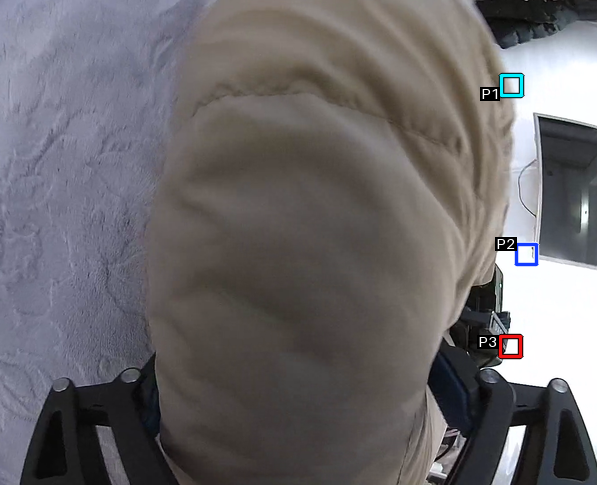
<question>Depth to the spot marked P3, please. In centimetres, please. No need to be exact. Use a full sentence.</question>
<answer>In camera coordinates, the spot marked P3 has a depth of 97 cm.</answer>
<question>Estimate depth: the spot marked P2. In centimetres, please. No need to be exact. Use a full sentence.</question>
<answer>The distance between the lens and the spot marked P2 is 97 cm.</answer>
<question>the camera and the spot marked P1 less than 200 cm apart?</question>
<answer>Yes</answer>
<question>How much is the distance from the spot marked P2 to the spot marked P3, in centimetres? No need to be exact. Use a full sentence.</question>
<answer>The real-world distance between the spot marked P2 and the spot marked P3 is approximately 45 cm.</answer>
